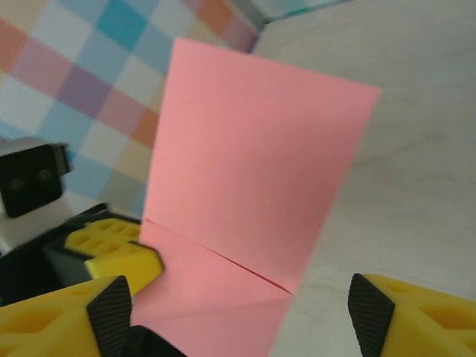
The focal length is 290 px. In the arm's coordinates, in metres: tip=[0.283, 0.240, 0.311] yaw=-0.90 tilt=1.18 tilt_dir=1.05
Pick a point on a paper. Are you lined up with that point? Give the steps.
Paper: at (258, 137)
Spot straight below the gripper: (447, 340)
Offset right in the picture ≈ 0.006 m, after correcting for the viewing angle (in raw pixels, the point is left of the landing spot)
Offset up in the picture ≈ 0.064 m
Picture right, in the arm's axes = (cos(yaw), sin(yaw)) = (cos(-0.90), sin(-0.90)) = (0.622, -0.783)
Picture up, in the arm's axes = (-sin(yaw), cos(yaw)) = (0.783, 0.622)
Move = offset right * picture right + offset up * picture up = 0.006 * (0.622, -0.783) + 0.064 * (0.783, 0.622) = (0.054, 0.035) m
New position = tip + move = (0.283, 0.240) + (0.054, 0.035) = (0.337, 0.275) m
Length of the move = sqrt(0.054^2 + 0.035^2) = 0.064 m
Lined up (within 0.02 m)? 0.064 >= 0.02, so no
